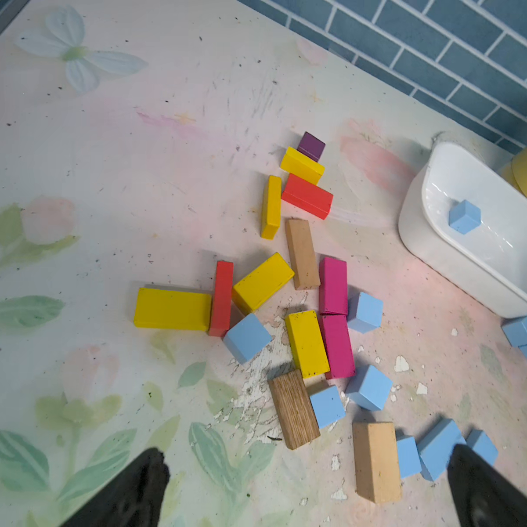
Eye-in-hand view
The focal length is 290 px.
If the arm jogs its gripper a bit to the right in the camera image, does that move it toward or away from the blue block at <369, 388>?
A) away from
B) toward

B

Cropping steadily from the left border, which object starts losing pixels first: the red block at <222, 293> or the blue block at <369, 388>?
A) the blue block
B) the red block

B

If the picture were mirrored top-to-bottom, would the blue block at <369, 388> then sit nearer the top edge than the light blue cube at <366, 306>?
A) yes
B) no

A

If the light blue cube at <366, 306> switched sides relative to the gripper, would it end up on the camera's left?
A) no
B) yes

B

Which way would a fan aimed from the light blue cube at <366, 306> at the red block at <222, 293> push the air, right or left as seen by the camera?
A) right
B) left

B

